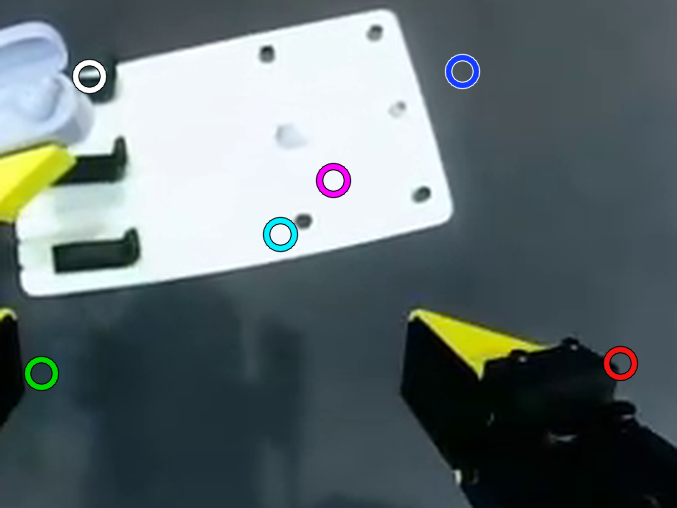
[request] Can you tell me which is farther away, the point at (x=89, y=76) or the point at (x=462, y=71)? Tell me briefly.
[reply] The point at (x=462, y=71) is more distant.
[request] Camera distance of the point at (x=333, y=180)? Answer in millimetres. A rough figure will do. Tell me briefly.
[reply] Somewhere near 349 millimeters.
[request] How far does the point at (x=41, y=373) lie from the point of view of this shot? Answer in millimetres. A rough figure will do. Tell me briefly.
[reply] Somewhere near 325 millimeters.
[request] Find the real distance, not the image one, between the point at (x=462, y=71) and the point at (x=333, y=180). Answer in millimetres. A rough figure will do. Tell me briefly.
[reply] Around 127 millimeters, point to point.
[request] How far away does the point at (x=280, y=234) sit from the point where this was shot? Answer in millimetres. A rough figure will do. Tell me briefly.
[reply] About 344 millimeters.
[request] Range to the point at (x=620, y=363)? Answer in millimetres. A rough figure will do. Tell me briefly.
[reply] The camera is 360 millimeters from the point at (x=620, y=363).
